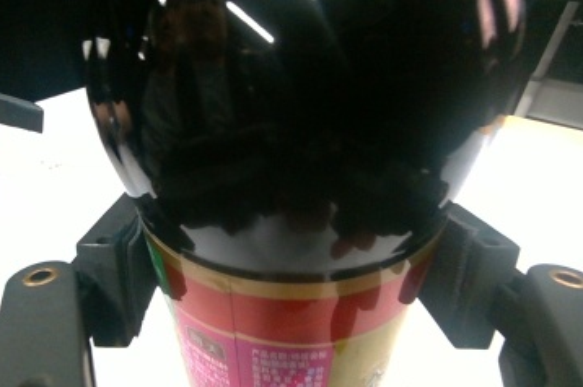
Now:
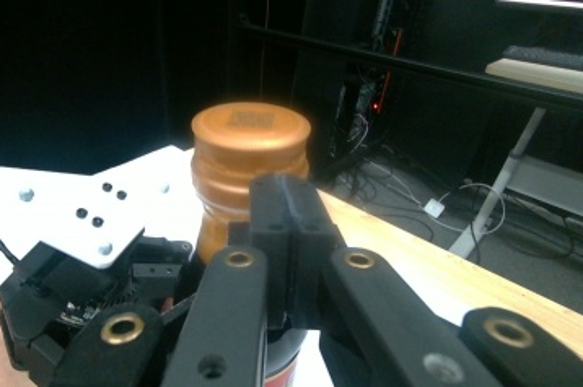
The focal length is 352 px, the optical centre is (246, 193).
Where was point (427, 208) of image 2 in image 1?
hidden
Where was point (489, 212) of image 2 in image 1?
hidden
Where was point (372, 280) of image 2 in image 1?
on the gripper
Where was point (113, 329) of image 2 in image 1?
on the gripper
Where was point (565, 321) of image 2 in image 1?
out of view
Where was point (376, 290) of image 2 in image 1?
on the gripper
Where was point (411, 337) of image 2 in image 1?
on the gripper
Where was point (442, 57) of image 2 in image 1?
out of view
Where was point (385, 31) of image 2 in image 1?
out of view
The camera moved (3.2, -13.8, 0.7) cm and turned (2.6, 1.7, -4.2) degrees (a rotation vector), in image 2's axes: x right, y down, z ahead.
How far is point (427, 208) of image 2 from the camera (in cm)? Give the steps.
Match in image 1: hidden, so can't triangulate
Depth: about 162.1 cm
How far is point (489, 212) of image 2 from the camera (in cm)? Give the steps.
Match in image 1: hidden, so can't triangulate
Depth: about 140.5 cm
